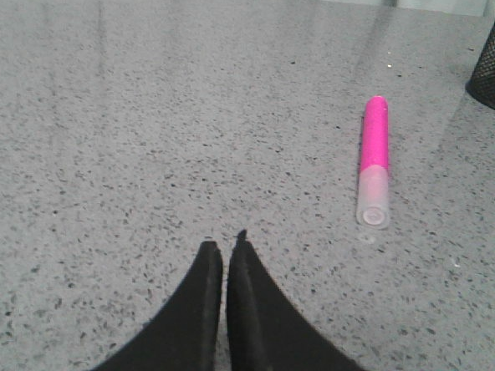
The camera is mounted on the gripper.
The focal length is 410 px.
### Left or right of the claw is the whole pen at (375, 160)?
Hmm, right.

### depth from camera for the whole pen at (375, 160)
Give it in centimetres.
23.7 cm from the camera.

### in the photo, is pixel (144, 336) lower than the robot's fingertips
Yes.

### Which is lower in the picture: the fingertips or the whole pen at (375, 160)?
The fingertips are lower in the picture.

